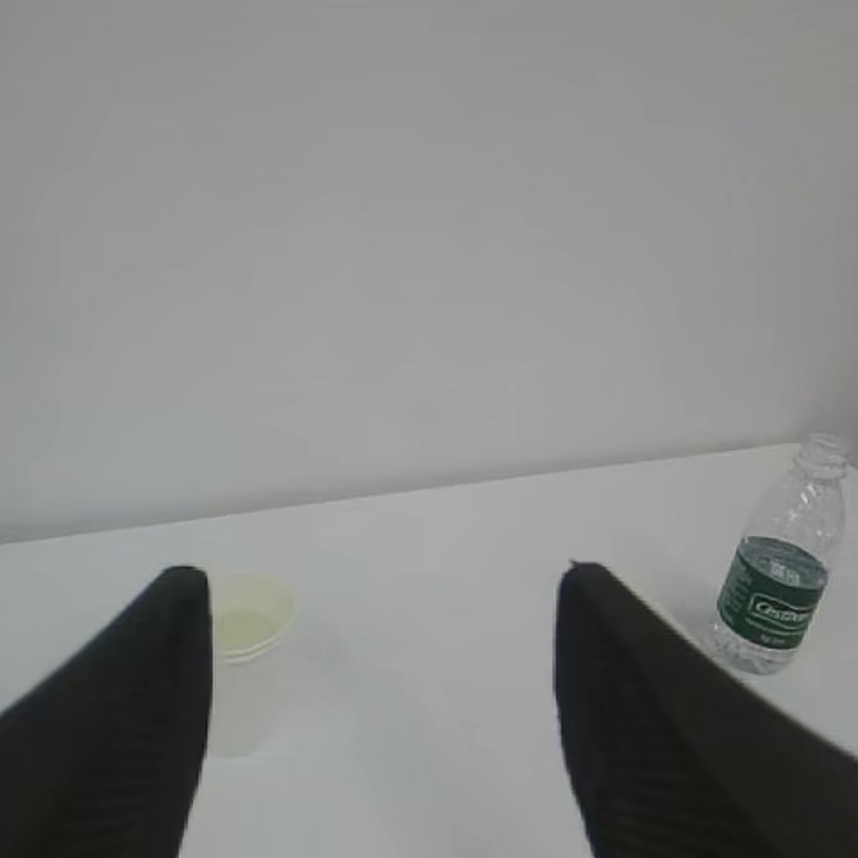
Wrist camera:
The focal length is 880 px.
Panning which way, right or left, would be sensible if you want the paper cup centred in the shot?
A: left
B: right
Answer:
A
If the arm must approach the paper cup from the side without crossing over the bottle near (790, 540) in the image, should it come from the right or left?
A: right
B: left
Answer:
B
